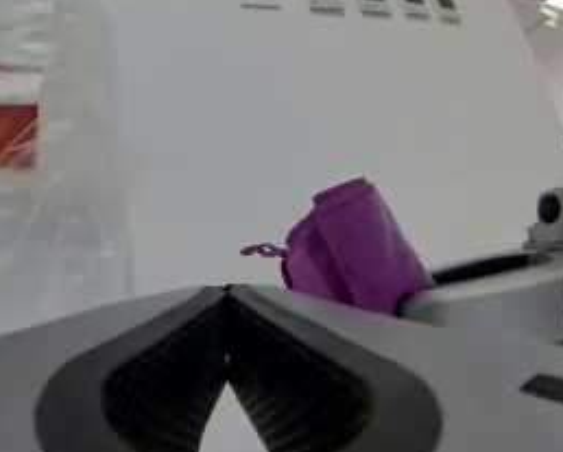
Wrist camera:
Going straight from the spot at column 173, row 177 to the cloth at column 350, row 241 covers 0.411 m.
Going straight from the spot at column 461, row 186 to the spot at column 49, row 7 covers 0.815 m.
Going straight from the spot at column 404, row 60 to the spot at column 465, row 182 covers 0.311 m.
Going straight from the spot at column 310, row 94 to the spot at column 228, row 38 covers 0.195 m.
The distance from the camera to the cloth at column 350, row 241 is 0.152 m.
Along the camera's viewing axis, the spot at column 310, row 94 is 0.595 m out.
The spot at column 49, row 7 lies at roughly 0.225 m from the camera.
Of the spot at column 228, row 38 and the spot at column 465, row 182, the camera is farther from the spot at column 465, row 182.
